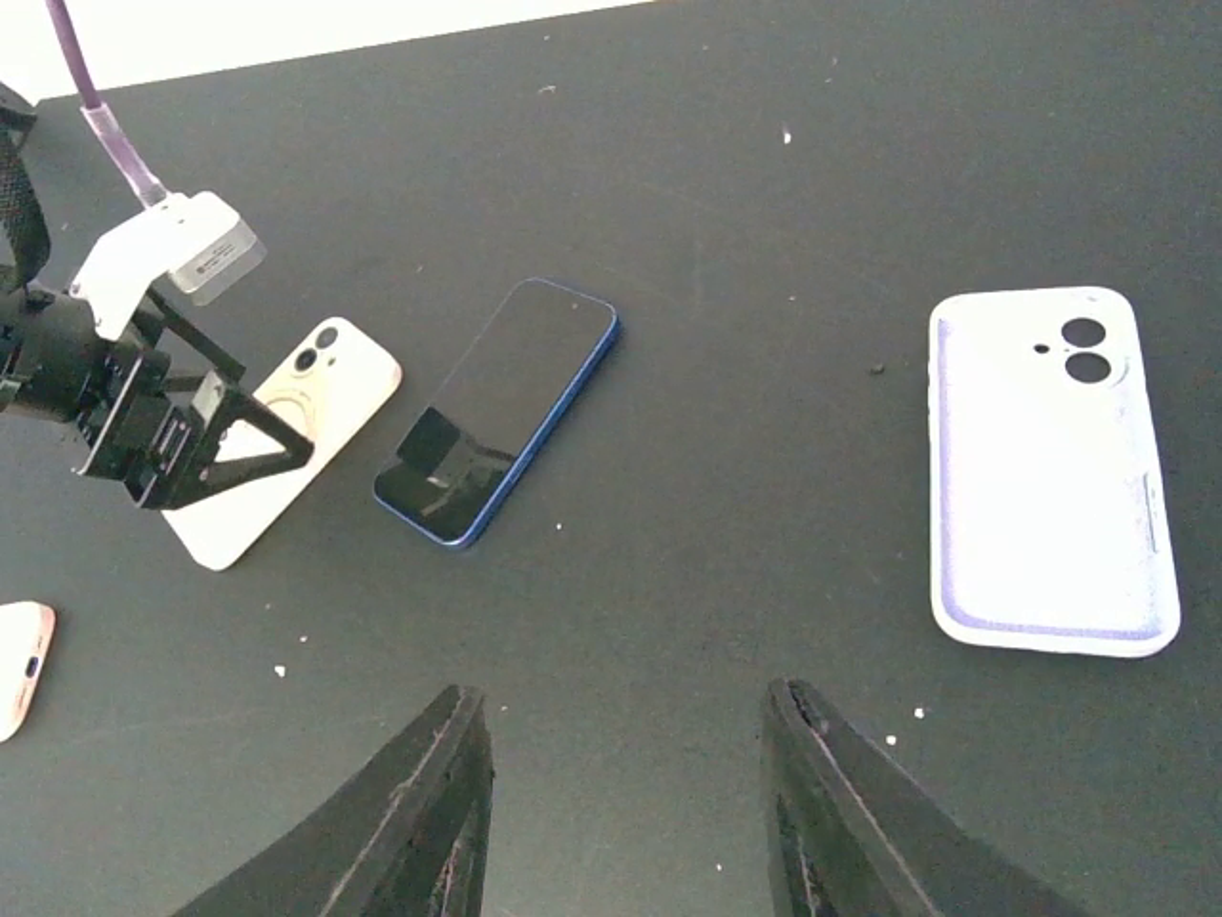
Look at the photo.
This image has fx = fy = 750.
**Question:** Tell me the actual length of the blue phone. Use cm.
**Answer:** 14.8

**Question:** I need to know which is nearer the camera, the blue phone or the phone case seen at (x=1051, y=535).
**Answer:** phone case

